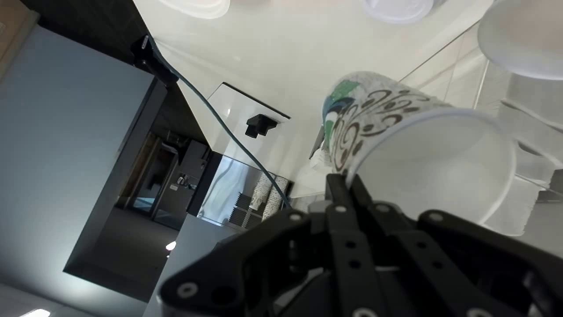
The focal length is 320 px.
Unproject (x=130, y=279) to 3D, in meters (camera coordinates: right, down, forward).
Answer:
(-2.060, 1.605, 4.324)

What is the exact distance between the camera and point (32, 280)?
3.471 metres

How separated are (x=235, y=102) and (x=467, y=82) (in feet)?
2.269

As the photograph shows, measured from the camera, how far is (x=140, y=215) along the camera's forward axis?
623.4 cm

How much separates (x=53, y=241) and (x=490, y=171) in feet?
14.330

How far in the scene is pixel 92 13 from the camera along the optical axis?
331.2 cm

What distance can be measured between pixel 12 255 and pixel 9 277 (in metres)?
0.234

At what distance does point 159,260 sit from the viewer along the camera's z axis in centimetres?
507.9

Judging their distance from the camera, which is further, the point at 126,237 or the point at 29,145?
the point at 126,237

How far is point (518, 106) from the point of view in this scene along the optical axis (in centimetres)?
28.8

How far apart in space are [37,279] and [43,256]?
25.1 centimetres

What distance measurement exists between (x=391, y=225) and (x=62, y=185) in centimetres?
428.1

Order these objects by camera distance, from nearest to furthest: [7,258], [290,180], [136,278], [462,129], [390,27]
1. [462,129]
2. [390,27]
3. [290,180]
4. [7,258]
5. [136,278]

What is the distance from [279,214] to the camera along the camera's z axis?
0.396 ft

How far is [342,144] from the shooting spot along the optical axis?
0.178m

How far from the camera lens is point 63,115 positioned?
11.808 feet

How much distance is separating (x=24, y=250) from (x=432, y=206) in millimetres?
4450

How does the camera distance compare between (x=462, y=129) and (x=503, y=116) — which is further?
(x=503, y=116)

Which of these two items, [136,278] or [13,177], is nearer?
[13,177]

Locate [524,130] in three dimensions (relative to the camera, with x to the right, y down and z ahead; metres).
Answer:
(0.220, -0.027, 0.295)

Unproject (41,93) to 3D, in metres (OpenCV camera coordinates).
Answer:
(-2.671, -0.721, 3.548)

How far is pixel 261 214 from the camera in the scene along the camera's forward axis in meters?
2.216

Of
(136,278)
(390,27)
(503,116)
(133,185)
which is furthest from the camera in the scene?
(133,185)
